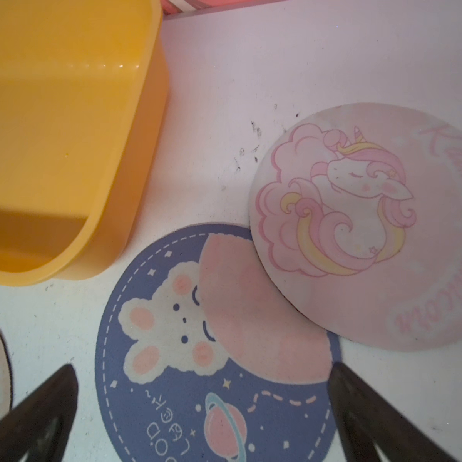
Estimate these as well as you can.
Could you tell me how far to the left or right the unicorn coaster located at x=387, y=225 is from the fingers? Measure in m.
right by 0.133m
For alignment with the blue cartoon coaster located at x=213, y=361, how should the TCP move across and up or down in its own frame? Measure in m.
right by 0.003m, then down by 0.073m
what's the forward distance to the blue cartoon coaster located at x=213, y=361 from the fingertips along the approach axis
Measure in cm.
6.4cm
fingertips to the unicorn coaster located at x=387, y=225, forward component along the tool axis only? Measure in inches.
4.4in
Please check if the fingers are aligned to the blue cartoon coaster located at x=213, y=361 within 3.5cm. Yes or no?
no
